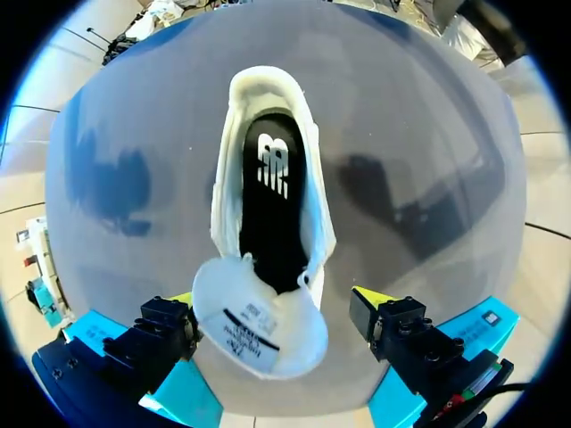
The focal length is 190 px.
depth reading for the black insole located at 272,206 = 17.7 cm
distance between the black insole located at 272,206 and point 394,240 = 16.9 cm
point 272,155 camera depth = 16.7 cm
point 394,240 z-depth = 22.0 cm
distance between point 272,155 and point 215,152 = 8.7 cm
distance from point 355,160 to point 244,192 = 13.3 cm
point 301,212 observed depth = 17.4 cm
